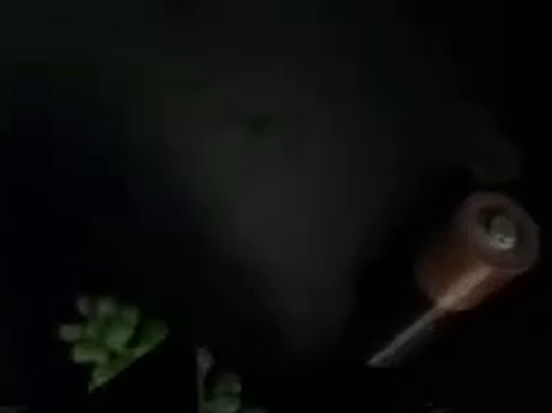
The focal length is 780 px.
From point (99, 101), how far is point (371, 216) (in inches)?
1.97

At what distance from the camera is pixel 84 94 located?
101 mm

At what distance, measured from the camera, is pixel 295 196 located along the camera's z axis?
0.12 metres

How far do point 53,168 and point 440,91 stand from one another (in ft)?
0.18

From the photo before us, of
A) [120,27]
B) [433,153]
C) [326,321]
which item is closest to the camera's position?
[120,27]

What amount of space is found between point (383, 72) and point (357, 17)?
0.01 m

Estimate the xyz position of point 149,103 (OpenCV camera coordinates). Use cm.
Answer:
(-1.7, -1.3, 10.3)

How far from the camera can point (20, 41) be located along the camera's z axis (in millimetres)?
92

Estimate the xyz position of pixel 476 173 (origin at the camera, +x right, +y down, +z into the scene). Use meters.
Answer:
(0.031, -0.005, 0.121)

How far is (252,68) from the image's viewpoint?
0.10m

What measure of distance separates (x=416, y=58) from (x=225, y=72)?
0.078ft

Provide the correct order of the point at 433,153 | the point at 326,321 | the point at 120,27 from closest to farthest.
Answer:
1. the point at 120,27
2. the point at 433,153
3. the point at 326,321

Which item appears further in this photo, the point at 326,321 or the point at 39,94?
the point at 326,321

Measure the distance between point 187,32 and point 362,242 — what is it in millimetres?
59

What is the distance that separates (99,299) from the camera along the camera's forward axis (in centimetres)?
15.4

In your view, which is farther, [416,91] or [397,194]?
[397,194]

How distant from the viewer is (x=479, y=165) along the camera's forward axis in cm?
11.9

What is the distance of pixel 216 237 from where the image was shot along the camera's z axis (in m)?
0.14

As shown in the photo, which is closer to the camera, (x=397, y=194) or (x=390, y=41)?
(x=390, y=41)

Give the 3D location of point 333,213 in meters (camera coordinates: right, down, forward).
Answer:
(0.009, 0.001, 0.129)

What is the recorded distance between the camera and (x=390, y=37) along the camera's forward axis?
0.09 metres

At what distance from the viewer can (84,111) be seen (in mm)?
104
